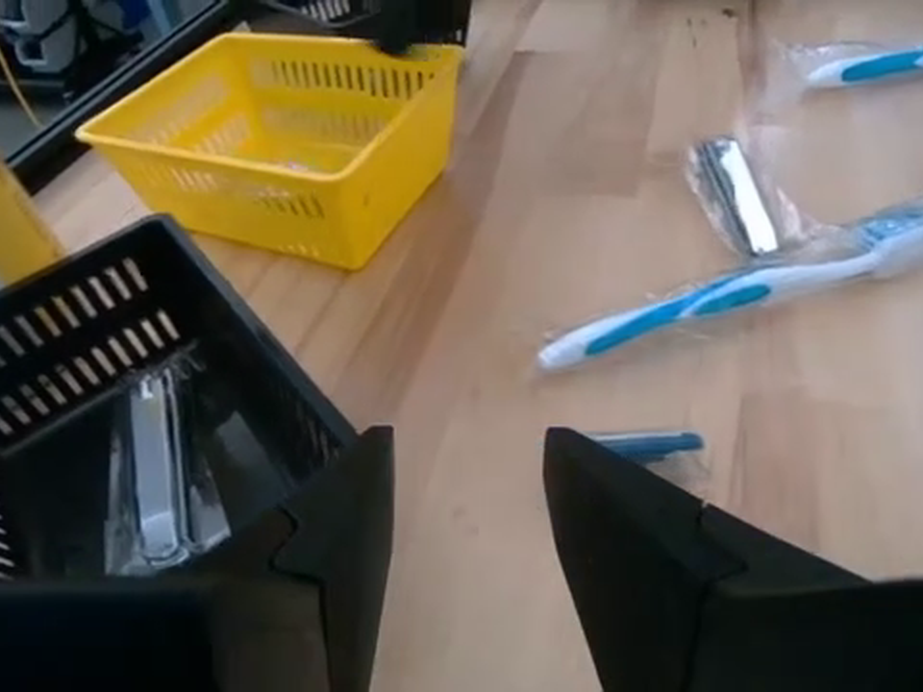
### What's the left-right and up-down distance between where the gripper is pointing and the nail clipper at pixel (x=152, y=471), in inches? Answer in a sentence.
Getting the TCP in line with the nail clipper at pixel (x=152, y=471) takes 3.8 inches left and 2.0 inches down.

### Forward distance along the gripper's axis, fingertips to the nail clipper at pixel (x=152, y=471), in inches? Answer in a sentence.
The nail clipper at pixel (x=152, y=471) lies ahead of the gripper tips, along the gripper axis, by 3.2 inches.

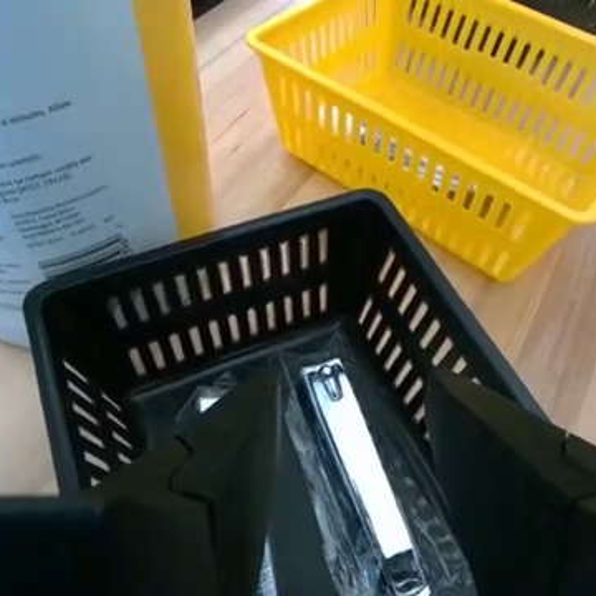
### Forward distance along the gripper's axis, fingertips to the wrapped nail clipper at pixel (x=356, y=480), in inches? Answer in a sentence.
The wrapped nail clipper at pixel (x=356, y=480) lies ahead of the gripper tips, along the gripper axis, by 1.5 inches.

